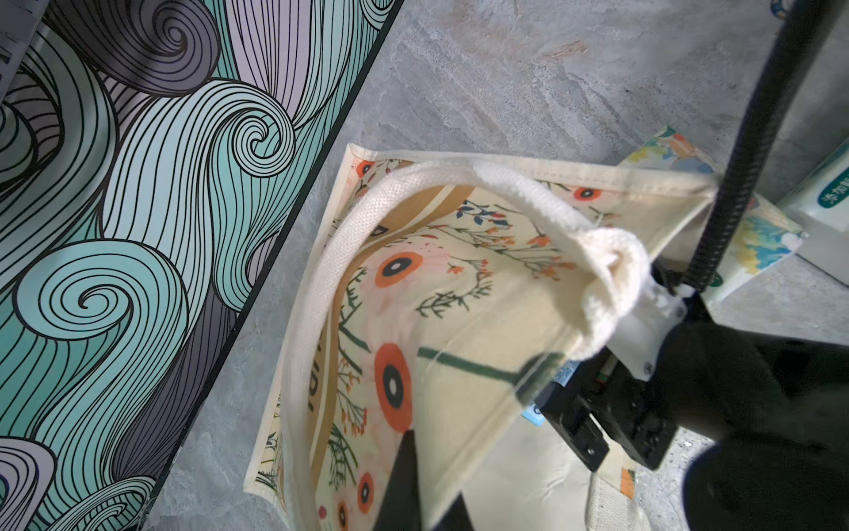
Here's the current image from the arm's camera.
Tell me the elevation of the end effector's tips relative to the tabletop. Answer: Roughly 0.286 m.
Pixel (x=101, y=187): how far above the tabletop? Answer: Roughly 0.216 m.
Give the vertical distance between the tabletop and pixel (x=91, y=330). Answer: Roughly 0.168 m.
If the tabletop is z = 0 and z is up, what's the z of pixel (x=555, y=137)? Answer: Roughly 0.000 m.
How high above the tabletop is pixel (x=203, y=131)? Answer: Roughly 0.151 m.
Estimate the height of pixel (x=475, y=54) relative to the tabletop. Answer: Roughly 0.000 m.
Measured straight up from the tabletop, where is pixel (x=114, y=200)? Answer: Roughly 0.201 m.
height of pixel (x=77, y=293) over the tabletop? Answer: Roughly 0.195 m.
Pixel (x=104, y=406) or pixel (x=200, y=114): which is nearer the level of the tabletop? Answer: Pixel (x=104, y=406).
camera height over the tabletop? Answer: Roughly 0.382 m.
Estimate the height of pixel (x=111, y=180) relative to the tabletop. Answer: Roughly 0.211 m.
